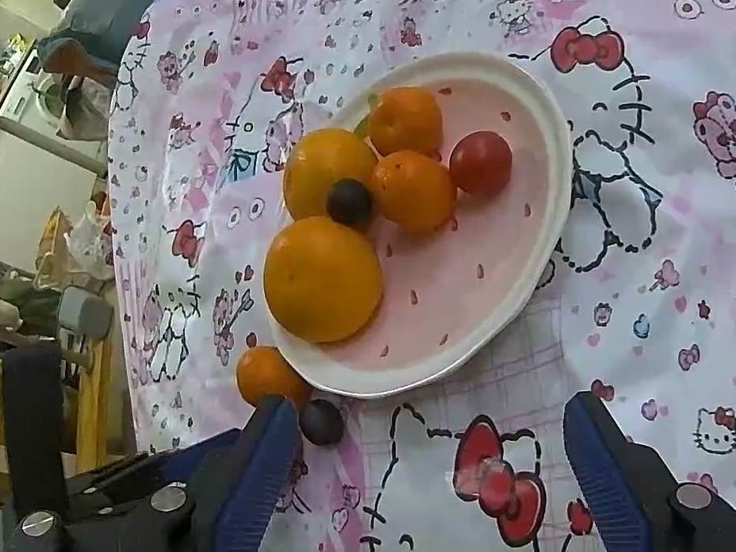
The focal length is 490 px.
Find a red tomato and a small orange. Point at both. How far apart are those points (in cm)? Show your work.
Red tomato: pixel (482, 155), depth: about 23.0 cm
Small orange: pixel (412, 190), depth: about 23.4 cm
Difference in the image plane: about 3.8 cm
Depth difference = 23.4 - 23.0 = 0.4 cm
Straight-line distance = sqrt(difference in the image plane^2 + depth difference^2) = sqrt(3.8^2 + 0.4^2) = 3.8 cm
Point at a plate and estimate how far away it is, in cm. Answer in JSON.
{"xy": [456, 283], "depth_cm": 24.2}
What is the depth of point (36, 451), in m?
0.129
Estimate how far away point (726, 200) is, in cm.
17.7
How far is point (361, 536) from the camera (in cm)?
21.7
